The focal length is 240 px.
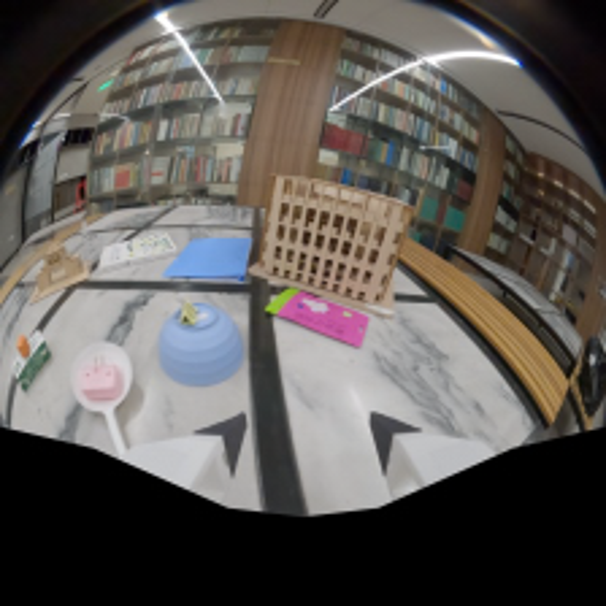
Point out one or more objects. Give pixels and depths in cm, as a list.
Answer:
- marble desk (420, 380): 38.7 cm
- wooden crate (334, 239): 57.3 cm
- pink package (325, 317): 49.9 cm
- blue bowl (201, 347): 29.5 cm

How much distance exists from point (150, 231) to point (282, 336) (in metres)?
0.88

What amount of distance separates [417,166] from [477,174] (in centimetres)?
124.6

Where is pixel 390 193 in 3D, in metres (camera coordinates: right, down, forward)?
(0.978, -1.242, 2.301)

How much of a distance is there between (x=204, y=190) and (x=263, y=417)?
256.2cm

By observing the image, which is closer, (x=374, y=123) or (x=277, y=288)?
(x=277, y=288)

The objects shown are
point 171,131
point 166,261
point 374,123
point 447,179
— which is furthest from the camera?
point 447,179

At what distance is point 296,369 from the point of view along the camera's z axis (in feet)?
1.22

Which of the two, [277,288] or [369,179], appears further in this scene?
[369,179]

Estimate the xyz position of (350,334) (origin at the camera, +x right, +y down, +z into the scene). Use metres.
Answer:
(0.095, 0.060, 0.469)

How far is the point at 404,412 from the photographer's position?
1.047 ft

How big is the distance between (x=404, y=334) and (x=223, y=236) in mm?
756

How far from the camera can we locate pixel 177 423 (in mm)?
242

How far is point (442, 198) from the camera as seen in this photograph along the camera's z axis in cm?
243.8

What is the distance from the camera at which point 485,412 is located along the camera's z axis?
315 millimetres

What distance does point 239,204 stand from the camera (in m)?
2.08

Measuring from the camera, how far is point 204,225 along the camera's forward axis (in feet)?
3.31

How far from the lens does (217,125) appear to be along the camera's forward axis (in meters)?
1.64
